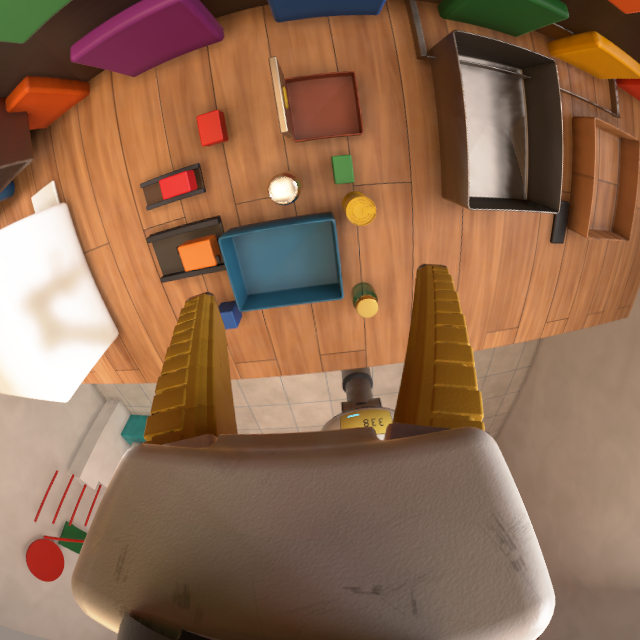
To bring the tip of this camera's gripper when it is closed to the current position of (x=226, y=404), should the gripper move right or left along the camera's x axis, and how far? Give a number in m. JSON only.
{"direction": "left", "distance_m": 0.032}

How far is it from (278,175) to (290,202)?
0.054 m

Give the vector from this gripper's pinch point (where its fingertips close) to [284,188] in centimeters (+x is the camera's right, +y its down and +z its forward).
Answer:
(-5.8, -21.2, 27.3)

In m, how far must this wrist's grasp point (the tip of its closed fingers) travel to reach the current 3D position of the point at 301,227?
0.465

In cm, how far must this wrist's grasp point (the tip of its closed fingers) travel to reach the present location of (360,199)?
38.6

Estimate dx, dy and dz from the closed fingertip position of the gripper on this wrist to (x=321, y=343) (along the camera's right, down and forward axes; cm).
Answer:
(0.7, 7.9, 60.2)

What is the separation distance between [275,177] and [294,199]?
52mm

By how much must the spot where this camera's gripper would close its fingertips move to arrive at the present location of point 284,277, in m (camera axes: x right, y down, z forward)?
(-0.082, -0.087, 0.488)

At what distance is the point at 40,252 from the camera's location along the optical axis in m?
0.426

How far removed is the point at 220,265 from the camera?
612mm

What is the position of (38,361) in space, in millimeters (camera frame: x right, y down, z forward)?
(-664, 98, 412)

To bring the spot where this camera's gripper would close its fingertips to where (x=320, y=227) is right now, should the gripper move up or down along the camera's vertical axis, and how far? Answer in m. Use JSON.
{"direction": "up", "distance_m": 0.190}

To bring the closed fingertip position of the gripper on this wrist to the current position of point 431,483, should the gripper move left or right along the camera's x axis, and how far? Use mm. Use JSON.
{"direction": "right", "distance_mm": 21}

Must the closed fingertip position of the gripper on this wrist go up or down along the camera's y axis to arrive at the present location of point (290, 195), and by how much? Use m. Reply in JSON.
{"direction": "up", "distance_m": 0.202}

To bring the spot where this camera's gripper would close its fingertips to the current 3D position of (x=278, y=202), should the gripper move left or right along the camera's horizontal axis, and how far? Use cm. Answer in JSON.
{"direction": "left", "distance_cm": 6.9}

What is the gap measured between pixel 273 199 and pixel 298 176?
0.087 meters

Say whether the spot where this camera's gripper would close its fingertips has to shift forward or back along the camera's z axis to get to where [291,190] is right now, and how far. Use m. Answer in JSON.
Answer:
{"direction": "forward", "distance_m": 0.276}

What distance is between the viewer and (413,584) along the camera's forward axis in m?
0.024

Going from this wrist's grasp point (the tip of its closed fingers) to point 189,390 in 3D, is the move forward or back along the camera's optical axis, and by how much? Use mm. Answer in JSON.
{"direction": "back", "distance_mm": 85}

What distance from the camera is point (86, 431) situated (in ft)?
6.693
